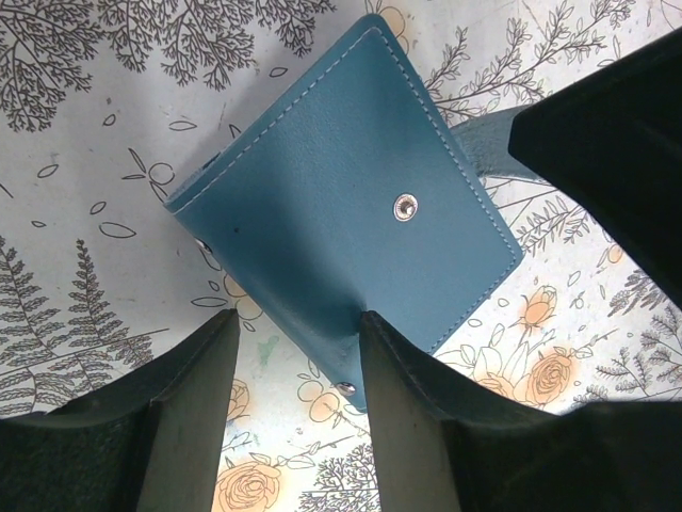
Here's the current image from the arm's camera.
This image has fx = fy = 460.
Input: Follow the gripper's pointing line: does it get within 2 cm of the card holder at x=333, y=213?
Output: nope
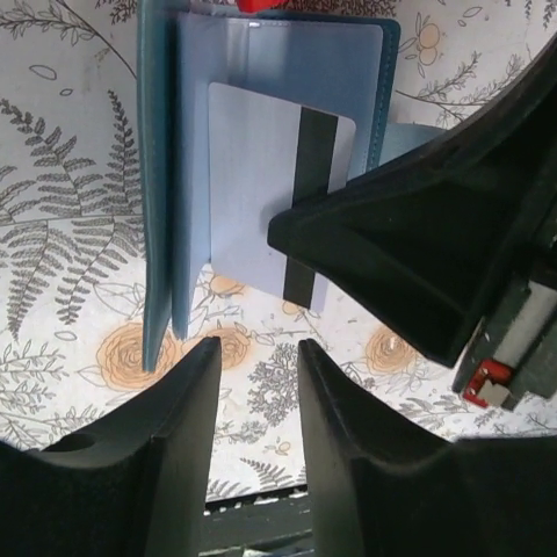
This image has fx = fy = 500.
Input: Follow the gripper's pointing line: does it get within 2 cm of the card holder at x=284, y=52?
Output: nope
